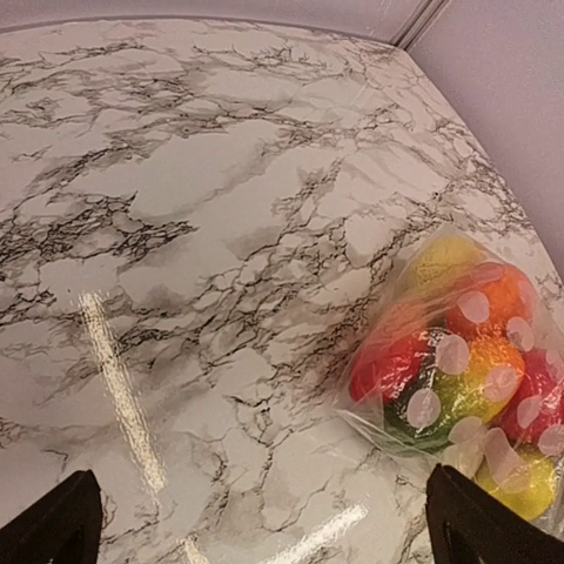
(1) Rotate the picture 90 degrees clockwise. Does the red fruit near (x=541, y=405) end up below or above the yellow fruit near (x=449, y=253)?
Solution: below
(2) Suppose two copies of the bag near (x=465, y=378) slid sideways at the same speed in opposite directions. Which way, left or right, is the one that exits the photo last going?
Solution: left
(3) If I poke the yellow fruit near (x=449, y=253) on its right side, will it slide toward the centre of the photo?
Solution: yes
